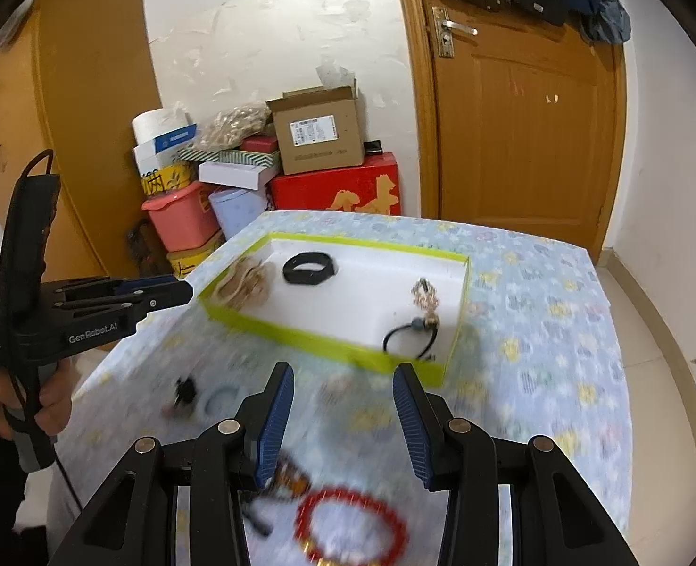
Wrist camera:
From the camera's point of view, is pixel (x=323, y=341) or pixel (x=225, y=472) farther away?
pixel (x=323, y=341)
Estimate the distance that separates pixel (x=298, y=194) and pixel (x=225, y=472).
880mm
How much depth separates pixel (x=501, y=409) from pixel (x=508, y=325)?
66mm
I want to know how far pixel (x=298, y=194) is from the camera.
865mm
I'm trying to tell which is farther from the camera, pixel (x=353, y=284) or pixel (x=292, y=445).
pixel (x=353, y=284)
Based on this photo, what's the distance between pixel (x=353, y=284) and pixel (x=508, y=325)?
177mm
